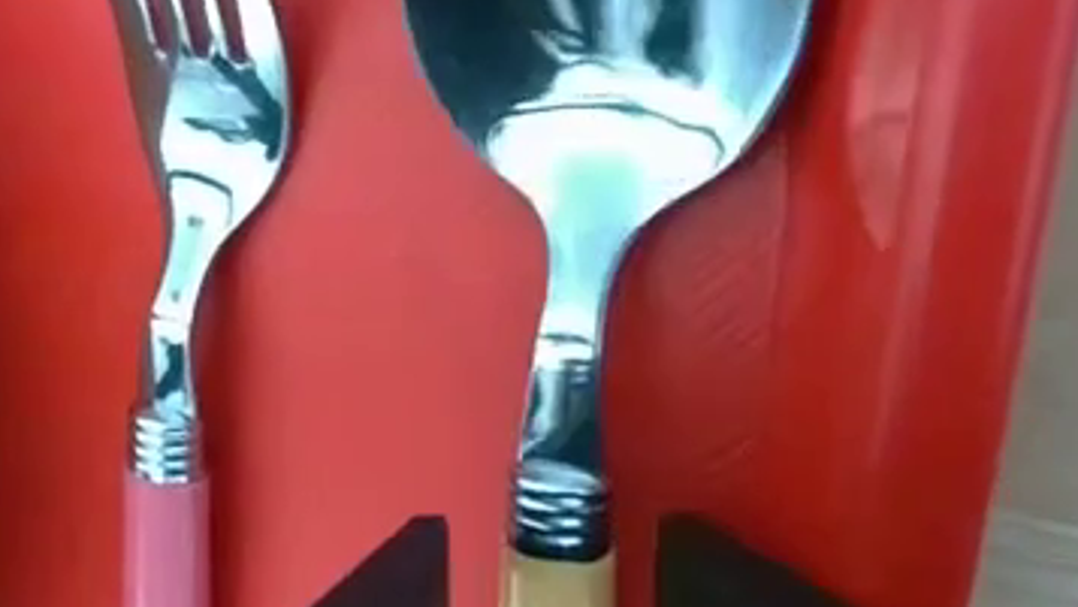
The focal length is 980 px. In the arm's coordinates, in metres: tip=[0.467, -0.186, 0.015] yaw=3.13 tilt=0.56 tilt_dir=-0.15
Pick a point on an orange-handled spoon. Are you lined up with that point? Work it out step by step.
Orange-handled spoon: pixel (569, 291)
Spot straight below the gripper: (546, 554)
Error right in the picture ≈ 0.001 m
Error up in the picture ≈ 0.029 m
Picture right, in the arm's axes = (cos(yaw), sin(yaw)) = (cos(3.13), sin(3.13)) = (-1.000, 0.012)
Picture up, in the arm's axes = (-sin(yaw), cos(yaw)) = (-0.012, -1.000)
Move = error right × picture right + error up × picture up = 0.001 × (-1.000, 0.012) + 0.029 × (-0.012, -1.000) = (-0.001, -0.029) m
Goal = tip + move = (0.467, -0.186) + (-0.001, -0.029) = (0.466, -0.215) m
Length of the move = √((-0.001)² + (-0.029)²) = 0.029 m
Lined up (within 0.02 m)? 0.029 ≥ 0.02, so no
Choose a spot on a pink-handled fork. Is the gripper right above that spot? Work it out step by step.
Pink-handled fork: pixel (185, 291)
Spot straight below the gripper: (546, 554)
Error right in the picture ≈ -0.055 m
Error up in the picture ≈ 0.023 m
Picture right, in the arm's axes = (cos(yaw), sin(yaw)) = (cos(3.13), sin(3.13)) = (-1.000, 0.012)
Picture up, in the arm's axes = (-sin(yaw), cos(yaw)) = (-0.012, -1.000)
Move = error right × picture right + error up × picture up = -0.055 × (-1.000, 0.012) + 0.023 × (-0.012, -1.000) = (0.055, -0.024) m
Goal = tip + move = (0.467, -0.186) + (0.055, -0.024) = (0.522, -0.210) m
Length of the move = √(0.055² + (-0.024)²) = 0.060 m
Lined up (within 0.02 m)? 0.060 ≥ 0.02, so no
